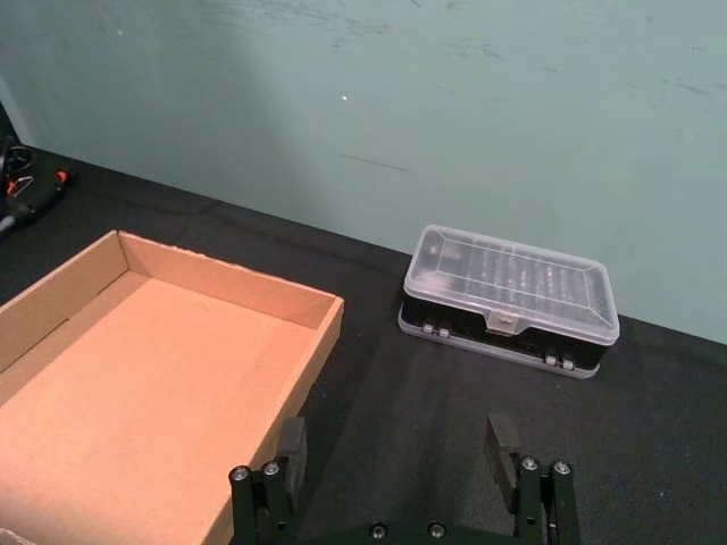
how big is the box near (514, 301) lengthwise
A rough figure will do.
About 15 cm
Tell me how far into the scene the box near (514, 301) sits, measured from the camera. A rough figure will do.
About 33 cm
